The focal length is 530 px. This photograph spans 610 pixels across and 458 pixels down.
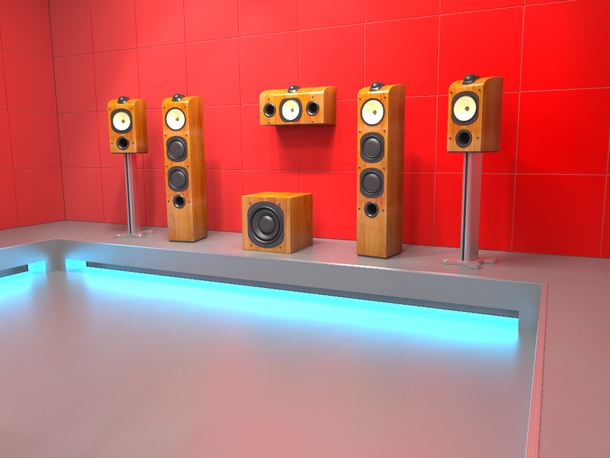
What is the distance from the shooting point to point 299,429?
1.75 meters

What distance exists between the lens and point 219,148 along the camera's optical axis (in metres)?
4.22

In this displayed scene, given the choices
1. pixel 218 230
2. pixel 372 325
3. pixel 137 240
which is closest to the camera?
pixel 372 325

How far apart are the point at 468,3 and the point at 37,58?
3.68 metres

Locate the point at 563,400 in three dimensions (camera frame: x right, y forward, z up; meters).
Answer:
(0.69, 1.41, -0.46)

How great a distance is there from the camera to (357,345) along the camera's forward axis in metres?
2.48

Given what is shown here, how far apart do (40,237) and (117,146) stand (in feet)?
3.17

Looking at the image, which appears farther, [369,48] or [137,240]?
[137,240]

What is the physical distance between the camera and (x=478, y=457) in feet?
5.20

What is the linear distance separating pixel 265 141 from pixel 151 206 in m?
1.27

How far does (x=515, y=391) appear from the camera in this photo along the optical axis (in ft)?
6.59

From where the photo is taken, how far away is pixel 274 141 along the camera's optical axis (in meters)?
4.00

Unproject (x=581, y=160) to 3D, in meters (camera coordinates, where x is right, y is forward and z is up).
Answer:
(1.65, 3.15, 0.41)

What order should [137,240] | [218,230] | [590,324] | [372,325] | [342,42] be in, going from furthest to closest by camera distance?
[218,230] > [137,240] > [342,42] > [372,325] > [590,324]

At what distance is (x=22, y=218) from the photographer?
15.3 feet

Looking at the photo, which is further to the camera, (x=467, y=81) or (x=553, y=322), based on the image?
(x=467, y=81)

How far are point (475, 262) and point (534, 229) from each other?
602 millimetres

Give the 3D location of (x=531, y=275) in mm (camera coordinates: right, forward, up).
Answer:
(1187, 2774, -242)

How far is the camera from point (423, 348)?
244 cm

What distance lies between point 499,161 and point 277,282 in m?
1.60

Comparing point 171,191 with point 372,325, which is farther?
point 171,191

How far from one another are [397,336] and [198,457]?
128cm

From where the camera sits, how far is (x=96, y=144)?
4768 mm
